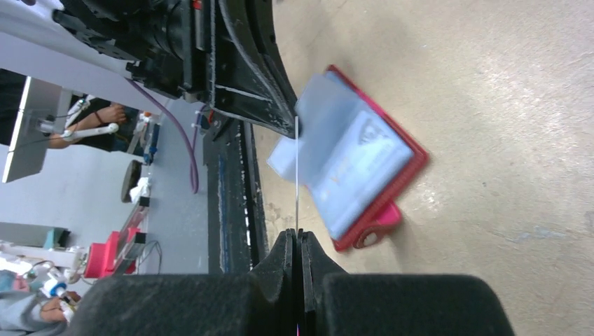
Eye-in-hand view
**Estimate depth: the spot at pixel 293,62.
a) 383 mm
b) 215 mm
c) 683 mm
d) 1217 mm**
a

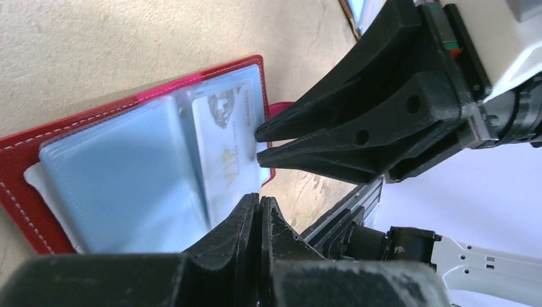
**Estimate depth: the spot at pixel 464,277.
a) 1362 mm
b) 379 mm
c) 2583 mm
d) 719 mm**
b

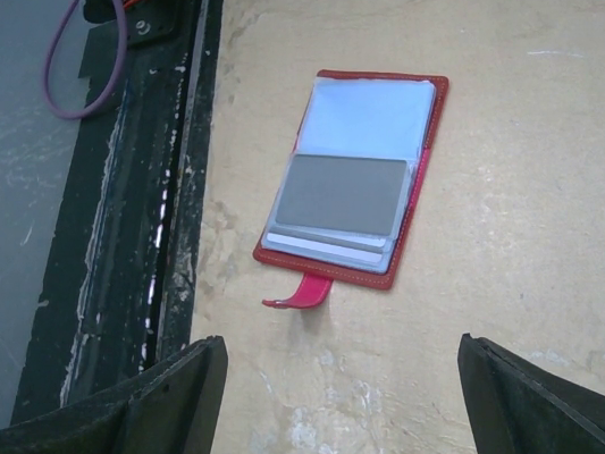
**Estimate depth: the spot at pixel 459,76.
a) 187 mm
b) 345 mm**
b

